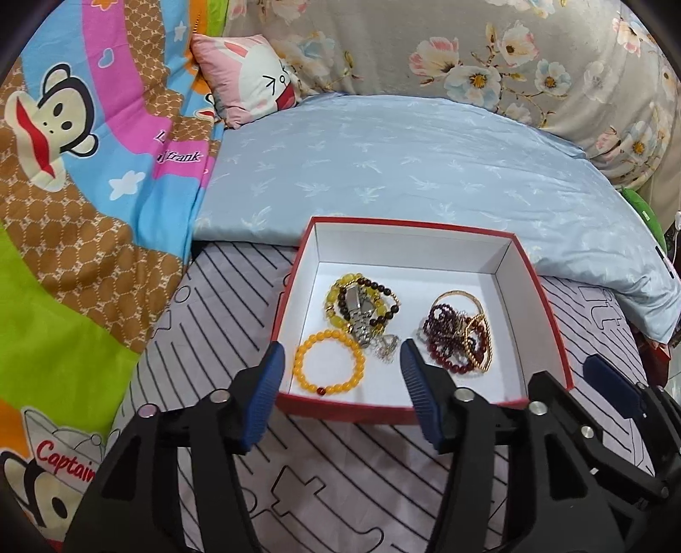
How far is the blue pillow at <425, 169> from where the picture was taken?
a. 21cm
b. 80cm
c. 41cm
c. 41cm
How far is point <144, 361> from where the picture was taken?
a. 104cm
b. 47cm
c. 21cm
c. 21cm
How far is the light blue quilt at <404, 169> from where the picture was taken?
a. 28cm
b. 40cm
b. 40cm
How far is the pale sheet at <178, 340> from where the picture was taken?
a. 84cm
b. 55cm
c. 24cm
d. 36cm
c. 24cm
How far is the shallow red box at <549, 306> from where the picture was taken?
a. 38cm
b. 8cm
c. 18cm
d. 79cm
c. 18cm
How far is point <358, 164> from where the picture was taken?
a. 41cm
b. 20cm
a. 41cm
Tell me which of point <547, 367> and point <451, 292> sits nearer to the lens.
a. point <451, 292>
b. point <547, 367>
b. point <547, 367>
